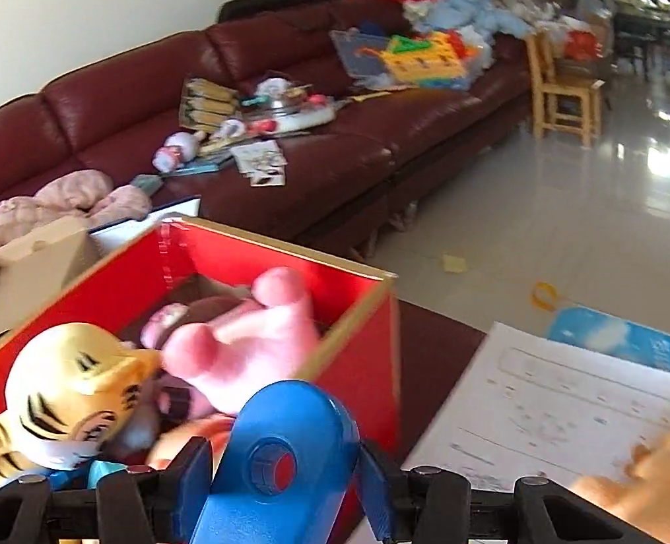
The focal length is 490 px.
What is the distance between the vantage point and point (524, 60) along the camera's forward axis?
7.734 feet

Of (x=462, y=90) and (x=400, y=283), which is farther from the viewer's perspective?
(x=462, y=90)

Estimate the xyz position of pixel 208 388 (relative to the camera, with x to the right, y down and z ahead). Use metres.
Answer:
(-0.085, 0.077, 0.317)

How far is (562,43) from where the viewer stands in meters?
2.437

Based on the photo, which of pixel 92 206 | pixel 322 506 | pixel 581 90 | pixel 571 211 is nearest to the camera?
pixel 322 506

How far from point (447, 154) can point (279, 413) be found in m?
1.852

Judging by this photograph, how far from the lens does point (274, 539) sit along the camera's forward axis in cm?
11.0

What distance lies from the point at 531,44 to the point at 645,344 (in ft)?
7.423

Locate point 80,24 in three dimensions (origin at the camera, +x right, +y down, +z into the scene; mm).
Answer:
(-916, -967, 1516)

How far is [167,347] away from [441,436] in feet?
0.996

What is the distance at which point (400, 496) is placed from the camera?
3.58 inches

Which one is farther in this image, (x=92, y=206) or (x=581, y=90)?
(x=581, y=90)

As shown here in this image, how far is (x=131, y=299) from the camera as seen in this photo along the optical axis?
18.18 inches

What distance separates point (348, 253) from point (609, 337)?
3.521 ft

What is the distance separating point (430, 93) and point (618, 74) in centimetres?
314.3

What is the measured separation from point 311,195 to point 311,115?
429 mm

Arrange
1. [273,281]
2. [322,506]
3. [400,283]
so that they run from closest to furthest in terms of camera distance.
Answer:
1. [322,506]
2. [273,281]
3. [400,283]

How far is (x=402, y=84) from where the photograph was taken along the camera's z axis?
2009mm

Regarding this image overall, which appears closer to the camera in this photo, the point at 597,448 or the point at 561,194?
the point at 597,448

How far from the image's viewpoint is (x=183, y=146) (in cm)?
149.1

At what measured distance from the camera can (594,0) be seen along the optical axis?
3360 millimetres

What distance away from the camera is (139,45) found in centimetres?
171.8

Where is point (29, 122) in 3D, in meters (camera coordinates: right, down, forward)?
(-0.946, -0.509, 1.306)
